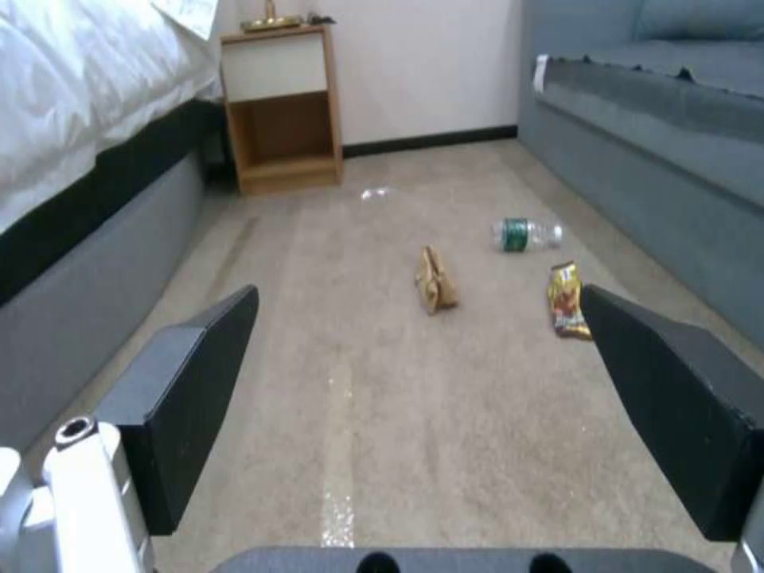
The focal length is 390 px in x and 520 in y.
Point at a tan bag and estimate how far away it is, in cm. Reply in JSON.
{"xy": [438, 293], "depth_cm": 83.6}
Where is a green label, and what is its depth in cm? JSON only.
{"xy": [516, 228], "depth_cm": 99.3}
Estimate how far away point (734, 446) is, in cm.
7.6
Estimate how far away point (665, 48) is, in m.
1.123
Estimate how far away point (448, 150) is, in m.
1.800
